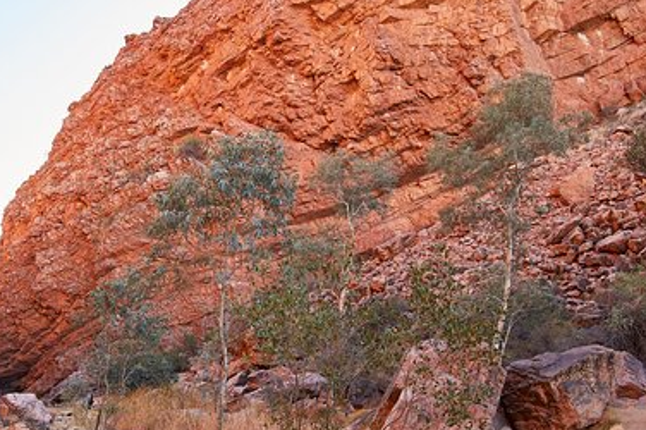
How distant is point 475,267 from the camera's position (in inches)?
908

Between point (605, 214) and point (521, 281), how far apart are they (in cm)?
549

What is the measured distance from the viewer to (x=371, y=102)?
33312mm

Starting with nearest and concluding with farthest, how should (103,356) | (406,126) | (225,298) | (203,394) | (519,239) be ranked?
(225,298) < (103,356) < (203,394) < (519,239) < (406,126)

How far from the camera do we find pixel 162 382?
71.6ft

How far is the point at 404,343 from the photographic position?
5.26 meters

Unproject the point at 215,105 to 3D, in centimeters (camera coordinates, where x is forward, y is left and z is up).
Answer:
(3489, 578, 575)

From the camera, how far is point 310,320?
214 inches

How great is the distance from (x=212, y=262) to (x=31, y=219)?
28.3 m

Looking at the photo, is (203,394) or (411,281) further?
(203,394)

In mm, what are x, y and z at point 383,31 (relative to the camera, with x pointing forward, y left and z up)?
(34051, -2822, 8946)

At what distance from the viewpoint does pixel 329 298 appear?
6.50 metres

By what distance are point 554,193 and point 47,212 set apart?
81.7 ft

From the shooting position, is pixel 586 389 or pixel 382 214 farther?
pixel 382 214

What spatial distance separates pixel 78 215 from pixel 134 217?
413 centimetres

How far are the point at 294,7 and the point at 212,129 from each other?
7592mm

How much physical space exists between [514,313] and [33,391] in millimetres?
24912

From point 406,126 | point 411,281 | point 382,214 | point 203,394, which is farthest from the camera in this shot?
point 406,126

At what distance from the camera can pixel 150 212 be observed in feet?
100

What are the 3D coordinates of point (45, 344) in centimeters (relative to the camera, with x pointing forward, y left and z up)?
(3163, 1424, -663)

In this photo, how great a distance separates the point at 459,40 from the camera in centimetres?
3382

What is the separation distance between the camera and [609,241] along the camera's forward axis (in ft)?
71.5

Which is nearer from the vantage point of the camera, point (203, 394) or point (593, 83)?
point (203, 394)
